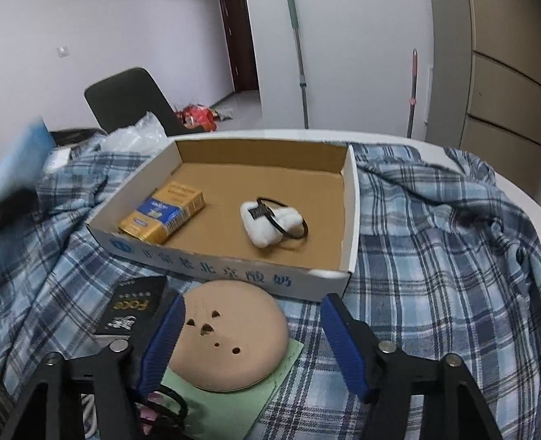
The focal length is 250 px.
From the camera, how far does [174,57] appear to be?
7.319ft

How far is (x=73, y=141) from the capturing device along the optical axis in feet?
1.450

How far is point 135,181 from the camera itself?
10.32 inches

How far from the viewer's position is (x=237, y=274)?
172 millimetres

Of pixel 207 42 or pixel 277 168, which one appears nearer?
pixel 277 168

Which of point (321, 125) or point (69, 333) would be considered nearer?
point (69, 333)

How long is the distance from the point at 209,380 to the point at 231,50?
14.253ft

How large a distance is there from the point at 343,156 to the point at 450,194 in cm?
13.5

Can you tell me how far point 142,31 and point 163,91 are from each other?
734 mm

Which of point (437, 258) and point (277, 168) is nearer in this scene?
point (437, 258)

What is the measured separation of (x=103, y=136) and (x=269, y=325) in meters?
0.514

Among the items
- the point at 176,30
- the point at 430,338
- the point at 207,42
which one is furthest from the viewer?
the point at 207,42

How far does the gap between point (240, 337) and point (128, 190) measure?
0.700 feet

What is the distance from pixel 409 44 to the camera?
34.65 inches

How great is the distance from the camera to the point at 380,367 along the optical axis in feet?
0.222

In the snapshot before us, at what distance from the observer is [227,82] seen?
11.764 feet

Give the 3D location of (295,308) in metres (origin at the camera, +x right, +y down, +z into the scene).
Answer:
(0.019, 0.064, 0.175)

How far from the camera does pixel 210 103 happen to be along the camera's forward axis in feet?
10.438

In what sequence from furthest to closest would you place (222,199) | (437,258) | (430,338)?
(222,199) > (437,258) > (430,338)

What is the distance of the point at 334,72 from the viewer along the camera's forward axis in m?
1.110

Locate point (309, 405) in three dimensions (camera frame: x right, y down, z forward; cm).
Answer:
(2.6, 11.1, 12.0)

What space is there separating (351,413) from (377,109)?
1.383m

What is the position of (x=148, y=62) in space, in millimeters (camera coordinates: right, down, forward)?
(-1154, -1588, 1892)
